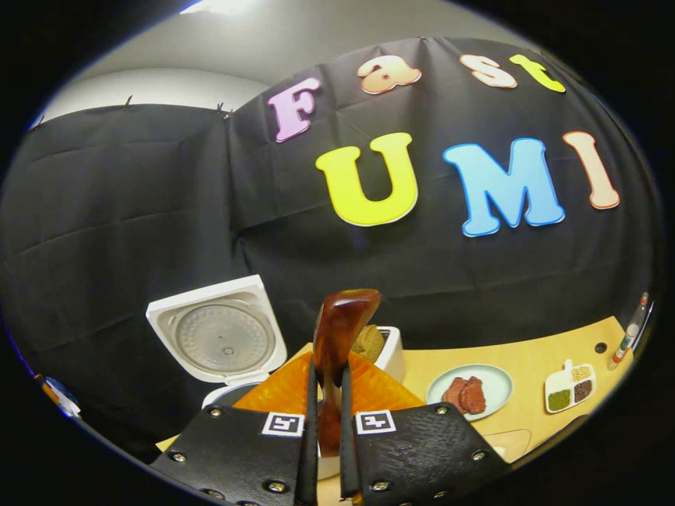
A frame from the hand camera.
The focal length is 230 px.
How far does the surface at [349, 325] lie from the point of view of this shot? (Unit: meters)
Roughly 0.095 m.

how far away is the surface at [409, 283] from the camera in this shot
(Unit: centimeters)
I'd say 69.1 cm.

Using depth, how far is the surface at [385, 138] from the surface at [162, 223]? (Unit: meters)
Straight line: 1.058 m.

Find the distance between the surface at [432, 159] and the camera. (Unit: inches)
That's 23.2 in.

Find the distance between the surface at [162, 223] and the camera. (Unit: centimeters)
Roughly 83.8 cm.

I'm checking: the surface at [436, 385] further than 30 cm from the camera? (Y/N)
Y

